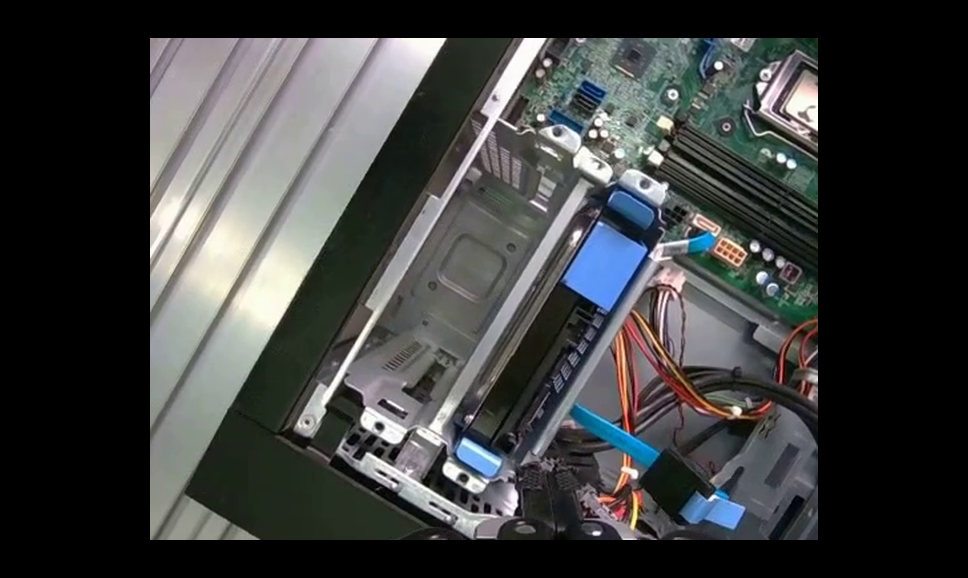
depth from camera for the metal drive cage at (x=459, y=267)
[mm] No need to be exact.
~348 mm
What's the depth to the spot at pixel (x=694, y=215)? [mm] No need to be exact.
~321 mm
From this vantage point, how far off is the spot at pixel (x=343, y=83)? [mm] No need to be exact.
~351 mm
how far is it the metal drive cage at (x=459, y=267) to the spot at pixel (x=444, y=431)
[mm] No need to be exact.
~164 mm
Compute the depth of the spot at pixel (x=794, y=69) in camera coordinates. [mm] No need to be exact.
~313 mm
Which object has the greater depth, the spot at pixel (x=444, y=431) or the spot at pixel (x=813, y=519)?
the spot at pixel (x=813, y=519)
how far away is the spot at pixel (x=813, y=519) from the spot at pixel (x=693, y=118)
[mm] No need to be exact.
~259 mm
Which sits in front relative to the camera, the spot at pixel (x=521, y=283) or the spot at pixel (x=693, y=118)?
the spot at pixel (x=521, y=283)
